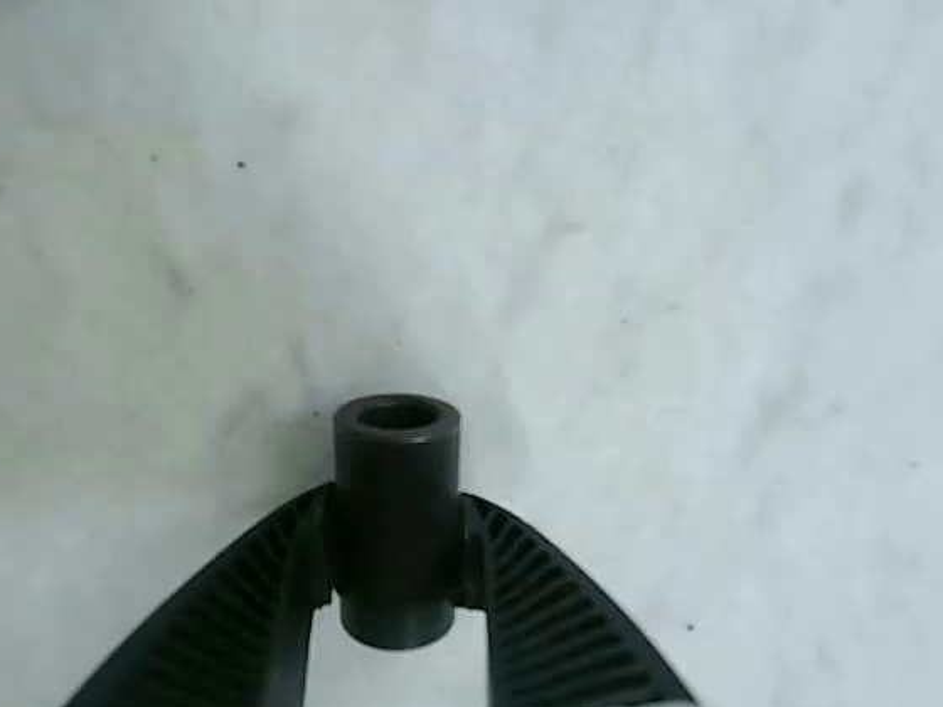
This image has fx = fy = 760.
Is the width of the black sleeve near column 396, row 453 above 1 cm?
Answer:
yes
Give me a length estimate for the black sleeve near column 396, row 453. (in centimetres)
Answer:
That's around 4.3 cm.
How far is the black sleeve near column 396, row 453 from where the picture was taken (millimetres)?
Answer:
117 mm or so.
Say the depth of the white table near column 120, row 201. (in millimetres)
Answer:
129 mm from the camera.
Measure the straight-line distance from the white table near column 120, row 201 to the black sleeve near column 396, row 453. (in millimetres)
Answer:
~65 mm
